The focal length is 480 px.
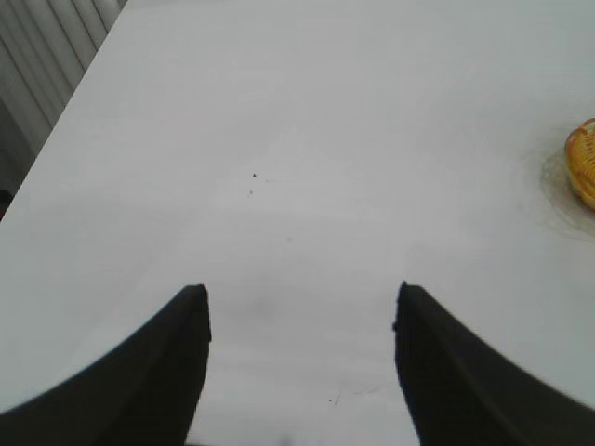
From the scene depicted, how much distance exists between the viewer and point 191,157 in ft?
1.52

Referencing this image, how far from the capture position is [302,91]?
52.2 cm

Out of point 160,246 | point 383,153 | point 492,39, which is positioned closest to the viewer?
point 160,246

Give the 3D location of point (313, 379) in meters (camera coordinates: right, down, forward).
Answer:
(0.007, 0.118, 0.337)

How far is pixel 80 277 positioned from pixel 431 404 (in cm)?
35.8

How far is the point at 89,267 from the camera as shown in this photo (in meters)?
0.40

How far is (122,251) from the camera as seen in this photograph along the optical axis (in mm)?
404

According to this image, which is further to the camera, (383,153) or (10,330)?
(383,153)

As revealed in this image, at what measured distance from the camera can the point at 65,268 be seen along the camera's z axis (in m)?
0.39

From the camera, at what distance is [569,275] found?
38.1cm

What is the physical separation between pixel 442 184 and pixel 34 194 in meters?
0.37

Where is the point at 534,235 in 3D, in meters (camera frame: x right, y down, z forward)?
(0.192, 0.021, 0.403)

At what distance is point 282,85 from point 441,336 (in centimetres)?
46.6

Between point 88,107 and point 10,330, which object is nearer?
point 10,330

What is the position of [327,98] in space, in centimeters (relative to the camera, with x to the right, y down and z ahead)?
(2.6, -12.0, 51.4)

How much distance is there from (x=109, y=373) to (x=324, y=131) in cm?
42.1

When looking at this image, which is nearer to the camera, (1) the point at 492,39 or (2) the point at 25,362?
(2) the point at 25,362

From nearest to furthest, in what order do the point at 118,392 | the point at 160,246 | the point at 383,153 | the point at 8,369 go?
the point at 118,392, the point at 8,369, the point at 160,246, the point at 383,153

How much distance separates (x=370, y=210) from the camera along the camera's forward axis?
422 mm

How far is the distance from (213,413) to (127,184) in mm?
224

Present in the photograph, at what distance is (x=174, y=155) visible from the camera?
467 mm

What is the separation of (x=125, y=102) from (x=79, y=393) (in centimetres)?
48.4

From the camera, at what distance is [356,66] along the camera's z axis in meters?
0.55
